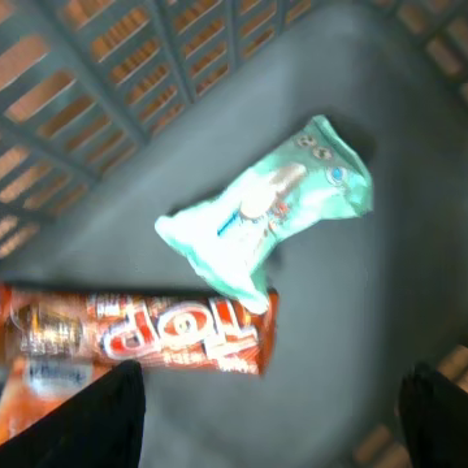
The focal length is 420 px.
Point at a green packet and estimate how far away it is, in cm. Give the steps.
Pixel: (308, 183)
Endpoints: (199, 275), (341, 141)
Size in pixels = sqrt((341 - 199)**2 + (275 - 141)**2) = 195 px
Real size ~ 11.5 cm
Distance from the camera = focal length * real size / size in pixels = 420 * 11.5 / 195 = 24.8 cm
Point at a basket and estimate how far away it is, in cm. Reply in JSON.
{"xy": [59, 116], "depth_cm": 17.0}
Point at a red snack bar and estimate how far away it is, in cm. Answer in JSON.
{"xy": [193, 332], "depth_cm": 25.3}
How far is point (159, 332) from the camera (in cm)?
25.1
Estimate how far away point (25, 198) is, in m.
0.204
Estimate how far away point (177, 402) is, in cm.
27.4
